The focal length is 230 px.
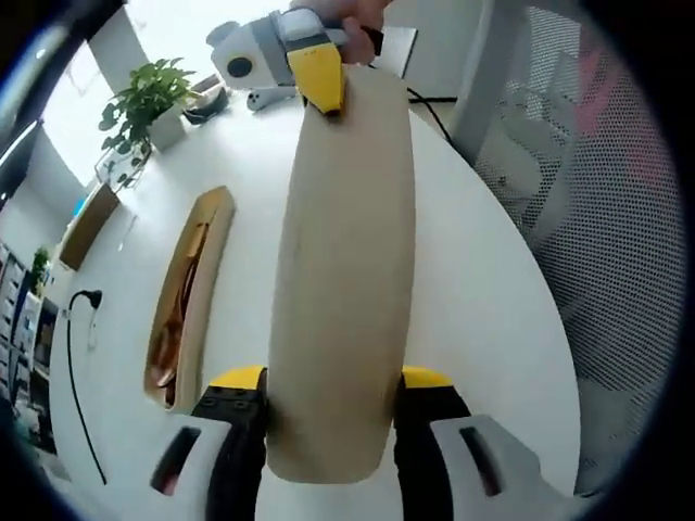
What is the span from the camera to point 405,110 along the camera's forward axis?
0.098 metres

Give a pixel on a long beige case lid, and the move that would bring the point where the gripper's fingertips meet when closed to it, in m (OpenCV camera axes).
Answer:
(342, 282), offset (0.004, -0.043, -0.047)

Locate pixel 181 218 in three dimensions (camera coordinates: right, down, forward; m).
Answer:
(-0.223, -0.062, 0.267)

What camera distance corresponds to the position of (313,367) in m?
0.072

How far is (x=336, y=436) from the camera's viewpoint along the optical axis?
67 mm

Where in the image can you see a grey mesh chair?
[586, 195]

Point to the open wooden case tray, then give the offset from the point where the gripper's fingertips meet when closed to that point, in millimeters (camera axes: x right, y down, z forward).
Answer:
(190,293), offset (-130, -22, 49)

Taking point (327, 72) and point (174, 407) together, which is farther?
point (174, 407)

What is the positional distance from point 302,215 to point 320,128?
1.74 inches

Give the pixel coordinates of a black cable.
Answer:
(72,367)

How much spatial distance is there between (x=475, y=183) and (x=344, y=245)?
0.190m

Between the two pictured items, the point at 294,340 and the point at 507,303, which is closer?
the point at 294,340

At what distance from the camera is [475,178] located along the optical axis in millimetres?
195

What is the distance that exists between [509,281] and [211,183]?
38.2cm

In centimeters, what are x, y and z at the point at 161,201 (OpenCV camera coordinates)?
(-33.6, -11.5, 32.6)

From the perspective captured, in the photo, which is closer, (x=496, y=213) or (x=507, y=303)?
(x=507, y=303)

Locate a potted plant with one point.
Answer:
[141,103]

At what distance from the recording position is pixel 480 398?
0.103 m

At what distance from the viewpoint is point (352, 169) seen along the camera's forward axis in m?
0.086

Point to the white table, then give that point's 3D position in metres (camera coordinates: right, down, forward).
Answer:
(489, 315), at (0.103, 0.036, 0.130)

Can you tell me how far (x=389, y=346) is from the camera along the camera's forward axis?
77mm

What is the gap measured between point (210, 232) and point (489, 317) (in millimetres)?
247

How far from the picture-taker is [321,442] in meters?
0.067
